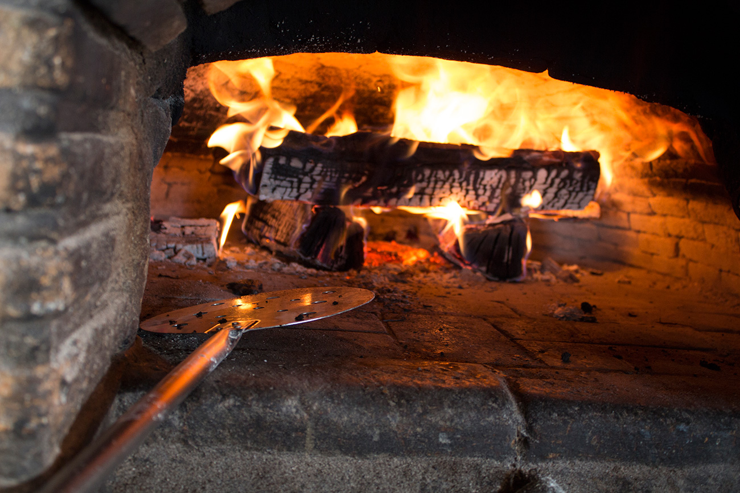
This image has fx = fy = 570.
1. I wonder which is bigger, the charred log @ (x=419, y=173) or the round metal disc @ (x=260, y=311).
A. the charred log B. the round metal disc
A
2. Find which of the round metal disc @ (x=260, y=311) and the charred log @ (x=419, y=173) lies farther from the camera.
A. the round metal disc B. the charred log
B
